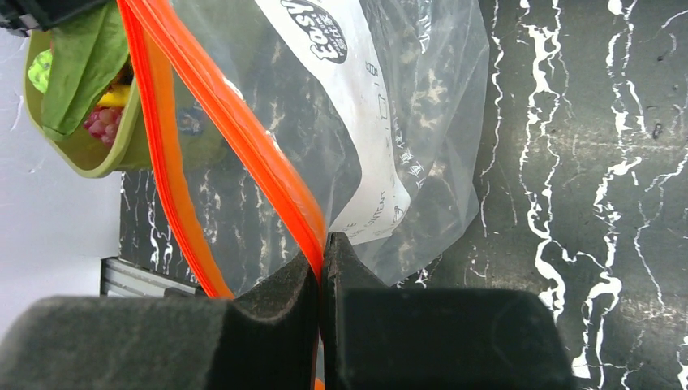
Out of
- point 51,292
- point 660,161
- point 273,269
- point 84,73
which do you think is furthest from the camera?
point 51,292

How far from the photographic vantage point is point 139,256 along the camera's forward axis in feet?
2.119

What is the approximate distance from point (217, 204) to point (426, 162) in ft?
1.088

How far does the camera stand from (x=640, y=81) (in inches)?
11.08

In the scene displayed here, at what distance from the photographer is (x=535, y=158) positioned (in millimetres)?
320

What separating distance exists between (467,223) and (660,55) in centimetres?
20.1

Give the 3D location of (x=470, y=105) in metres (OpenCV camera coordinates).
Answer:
(0.125, -0.092, 0.348)

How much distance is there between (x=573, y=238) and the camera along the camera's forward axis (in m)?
0.306

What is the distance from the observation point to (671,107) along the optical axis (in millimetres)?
272

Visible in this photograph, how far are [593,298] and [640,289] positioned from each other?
0.033 metres

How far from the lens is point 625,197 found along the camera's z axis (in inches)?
11.29

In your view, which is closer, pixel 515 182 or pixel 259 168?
pixel 259 168

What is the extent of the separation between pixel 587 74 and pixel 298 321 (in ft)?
1.110

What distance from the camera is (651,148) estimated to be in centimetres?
27.8

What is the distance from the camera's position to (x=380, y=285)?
3.47 inches

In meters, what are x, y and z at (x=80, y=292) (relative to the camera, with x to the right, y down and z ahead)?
(-0.509, 0.180, 0.672)

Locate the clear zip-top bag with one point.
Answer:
(406, 114)

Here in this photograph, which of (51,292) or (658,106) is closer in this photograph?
(658,106)
